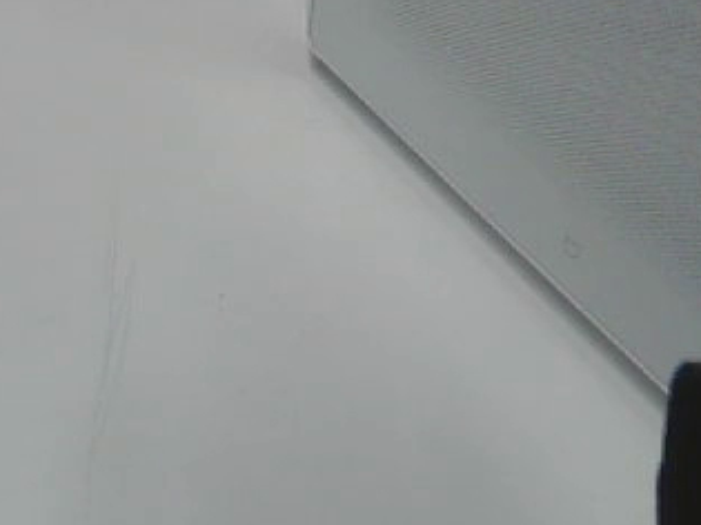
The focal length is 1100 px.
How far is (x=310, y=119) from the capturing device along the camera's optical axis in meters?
0.522

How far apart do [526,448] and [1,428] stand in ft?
0.638

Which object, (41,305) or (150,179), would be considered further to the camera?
(150,179)

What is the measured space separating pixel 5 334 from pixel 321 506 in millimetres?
142

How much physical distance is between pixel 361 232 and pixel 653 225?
0.128 meters

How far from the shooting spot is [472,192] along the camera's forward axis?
0.479 m

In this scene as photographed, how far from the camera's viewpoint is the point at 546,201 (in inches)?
17.40

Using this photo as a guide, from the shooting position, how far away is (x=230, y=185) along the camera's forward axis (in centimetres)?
49.0

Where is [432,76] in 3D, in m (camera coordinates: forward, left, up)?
(0.467, -0.035, 0.079)

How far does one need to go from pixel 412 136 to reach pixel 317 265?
8.0cm

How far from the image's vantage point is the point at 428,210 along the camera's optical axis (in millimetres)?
492

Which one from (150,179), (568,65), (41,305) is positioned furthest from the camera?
(150,179)

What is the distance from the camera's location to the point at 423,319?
0.454 meters

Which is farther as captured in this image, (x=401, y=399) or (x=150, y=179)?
(x=150, y=179)

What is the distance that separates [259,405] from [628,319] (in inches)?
5.62

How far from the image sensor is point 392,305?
17.97 inches

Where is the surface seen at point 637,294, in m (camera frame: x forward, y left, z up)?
(0.421, -0.104, -0.011)

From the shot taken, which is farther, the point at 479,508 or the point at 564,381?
the point at 564,381

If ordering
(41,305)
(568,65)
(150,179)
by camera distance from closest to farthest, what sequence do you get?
(568,65), (41,305), (150,179)

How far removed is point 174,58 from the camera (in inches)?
21.29

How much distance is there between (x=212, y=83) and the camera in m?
0.531

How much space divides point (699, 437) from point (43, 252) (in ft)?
1.232

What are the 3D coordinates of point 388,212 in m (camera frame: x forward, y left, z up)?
(0.489, -0.017, 0.022)
